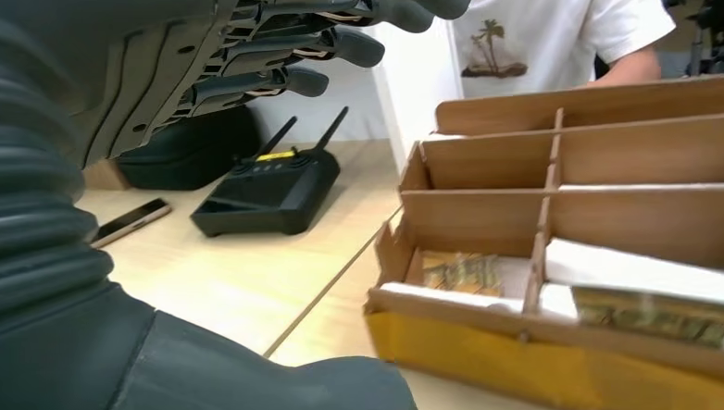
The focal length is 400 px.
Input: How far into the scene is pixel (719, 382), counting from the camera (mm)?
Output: Around 170 mm
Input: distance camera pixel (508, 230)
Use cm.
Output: Around 26.5 cm
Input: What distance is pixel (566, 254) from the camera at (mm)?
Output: Around 230 mm
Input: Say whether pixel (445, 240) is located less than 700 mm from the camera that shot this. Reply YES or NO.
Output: YES
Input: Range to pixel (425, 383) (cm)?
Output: Around 26.1 cm
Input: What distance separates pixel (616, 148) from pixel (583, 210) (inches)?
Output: Around 1.9 in
